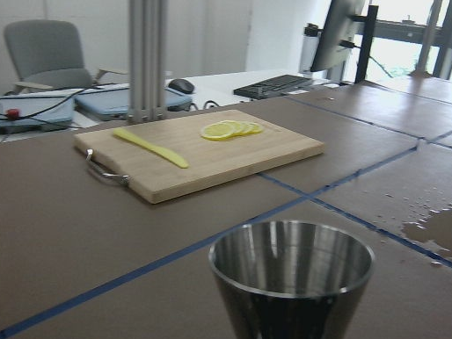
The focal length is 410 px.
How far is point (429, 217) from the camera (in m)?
0.518
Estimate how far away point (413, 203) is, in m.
0.551
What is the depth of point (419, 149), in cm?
76.1
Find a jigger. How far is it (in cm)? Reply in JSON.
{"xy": [287, 334], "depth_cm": 18.4}
